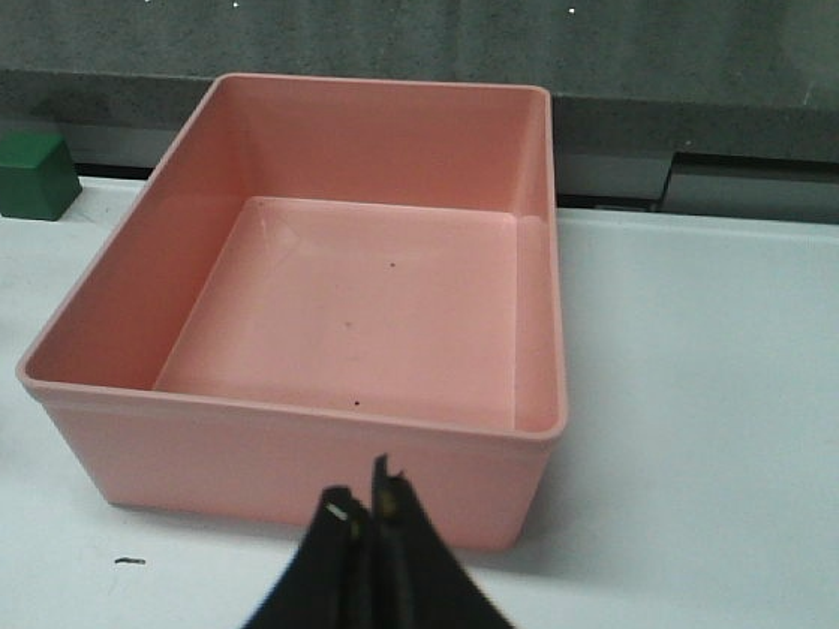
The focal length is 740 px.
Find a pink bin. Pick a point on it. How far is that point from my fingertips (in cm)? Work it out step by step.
Where the fingertips would meet: pixel (373, 541), depth ≈ 11.7 cm
Pink bin: pixel (321, 295), depth ≈ 51.1 cm
Forward = object depth - fingertip depth = 51.1 - 11.7 = 39.4 cm
Right of the fingertips ≈ -2.6 cm
Down from the fingertips ≈ -6.2 cm
Distance = √(forward² + right² + down²) = √(39.4² + (-2.6)² + (-6.2)²) = 40.0 cm
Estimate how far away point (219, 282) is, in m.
0.524
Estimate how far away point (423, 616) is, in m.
0.077
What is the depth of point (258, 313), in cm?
49.8
